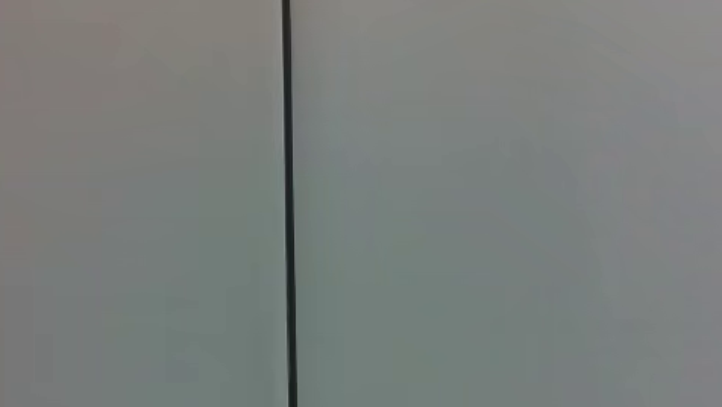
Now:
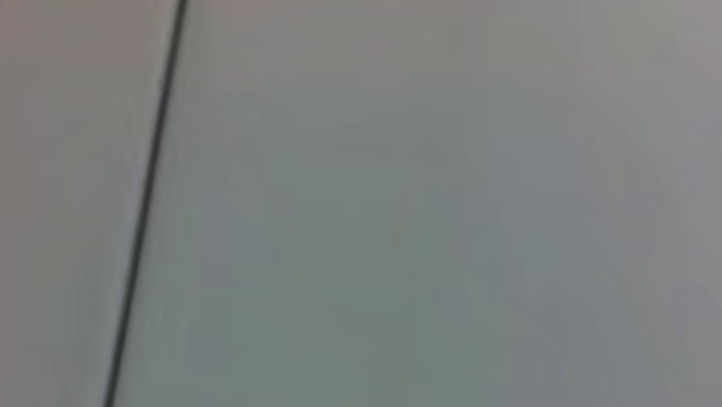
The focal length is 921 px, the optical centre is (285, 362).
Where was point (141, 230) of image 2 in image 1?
[296, 288]
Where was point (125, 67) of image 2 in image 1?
[257, 150]
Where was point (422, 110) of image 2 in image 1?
[531, 130]
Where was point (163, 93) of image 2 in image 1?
[293, 165]
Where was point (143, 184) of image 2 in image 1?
[291, 248]
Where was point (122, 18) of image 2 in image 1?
[247, 108]
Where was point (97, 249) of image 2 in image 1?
[262, 313]
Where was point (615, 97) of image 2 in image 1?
[713, 82]
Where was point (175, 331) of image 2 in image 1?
[342, 372]
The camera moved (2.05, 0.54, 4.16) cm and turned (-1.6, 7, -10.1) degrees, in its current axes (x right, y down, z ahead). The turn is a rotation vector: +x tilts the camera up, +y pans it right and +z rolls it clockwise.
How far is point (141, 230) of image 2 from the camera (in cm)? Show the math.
Same point in image 1: (296, 288)
Lens distortion: small
Without the rotation = (296, 288) rotated by (1.6, -7, 10.1) degrees = (199, 255)
Parallax in x = 199 − 141 = 58 px
Pixels from centre = 199 − 285 = -86 px
Depth = (focal length × move right − pixels from centre × move ahead) ÷ parallax = (921 × 2.05 − (-86) × 4.16) ÷ 58 = (1888.05 − (-357.76)) ÷ 58 = 2245.81 ÷ 58 = 38.7 cm
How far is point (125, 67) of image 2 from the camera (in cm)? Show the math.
Same point in image 1: (257, 150)
Lens distortion: small
Without the rotation = (257, 150) rotated by (1.6, -7, 10.1) degrees = (184, 109)
Parallax in x = 184 − 125 = 59 px
Pixels from centre = 184 − 285 = -101 px
Depth = (focal length × move right − pixels from centre × move ahead) ÷ parallax = (921 × 2.05 − (-101) × 4.16) ÷ 59 = (1888.05 − (-420.16)) ÷ 59 = 2308.21 ÷ 59 = 39.1 cm
